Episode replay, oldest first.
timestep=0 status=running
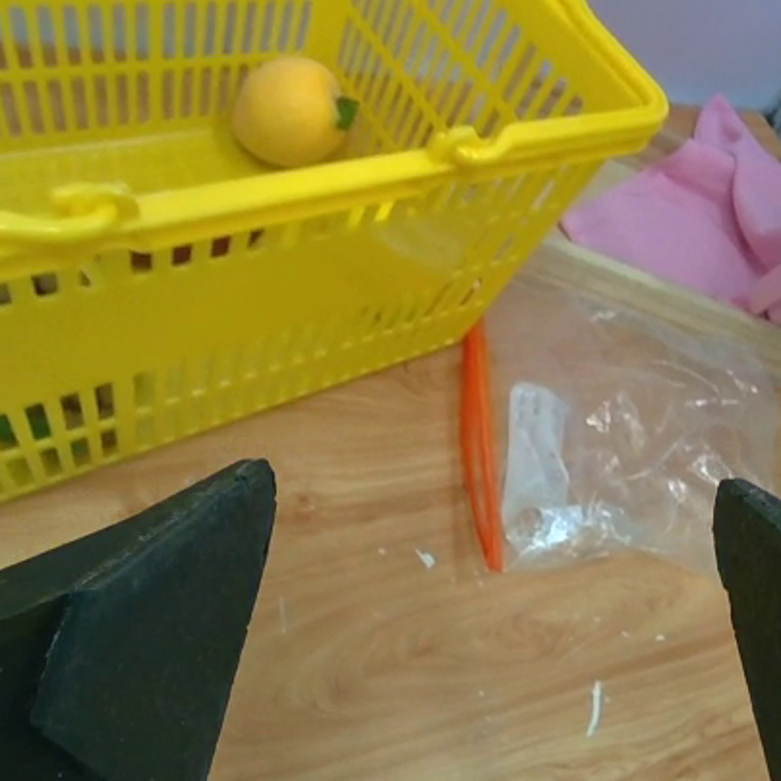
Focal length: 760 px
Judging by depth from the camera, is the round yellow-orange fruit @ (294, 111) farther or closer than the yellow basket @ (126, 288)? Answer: farther
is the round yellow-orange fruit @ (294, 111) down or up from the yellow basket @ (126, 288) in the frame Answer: up
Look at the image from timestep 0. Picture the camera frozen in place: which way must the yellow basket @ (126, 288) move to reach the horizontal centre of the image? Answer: right
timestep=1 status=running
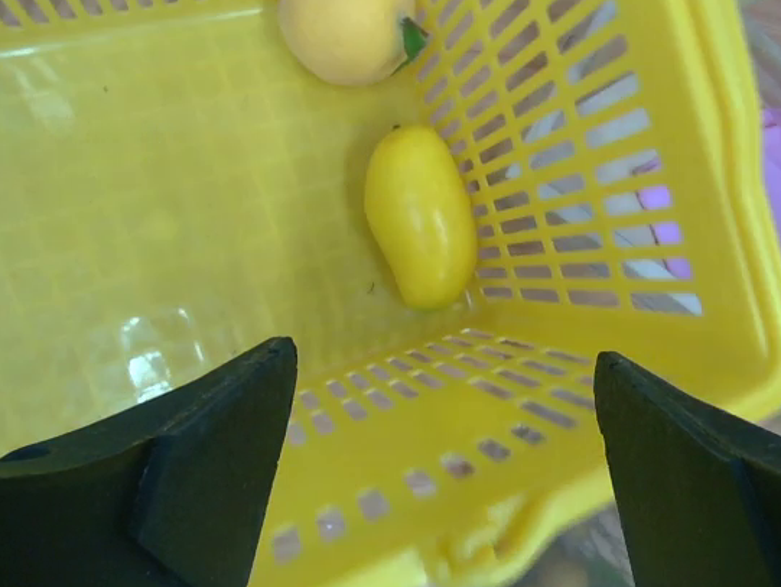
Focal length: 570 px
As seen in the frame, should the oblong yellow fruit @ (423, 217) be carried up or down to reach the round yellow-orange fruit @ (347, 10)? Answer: up
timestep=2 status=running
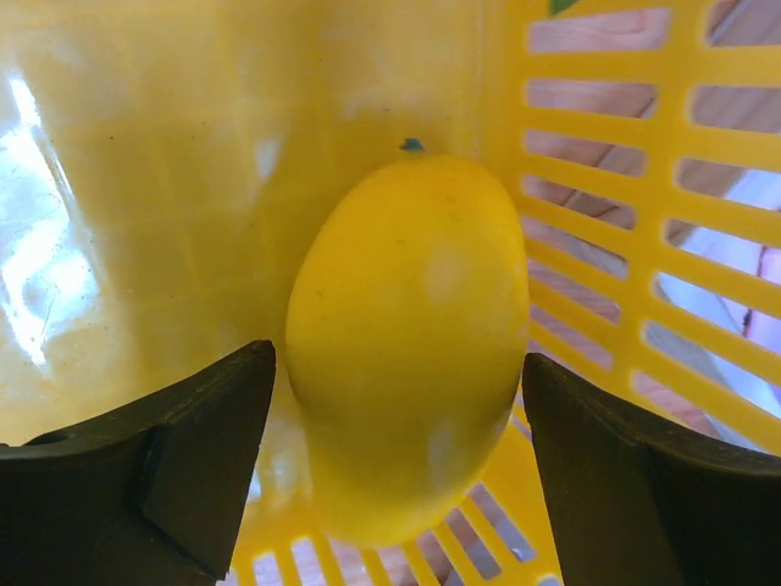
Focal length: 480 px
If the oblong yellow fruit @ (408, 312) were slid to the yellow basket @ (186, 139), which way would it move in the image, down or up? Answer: up
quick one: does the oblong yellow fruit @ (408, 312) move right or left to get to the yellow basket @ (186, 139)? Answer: left
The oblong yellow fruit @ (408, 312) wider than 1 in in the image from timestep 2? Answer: yes
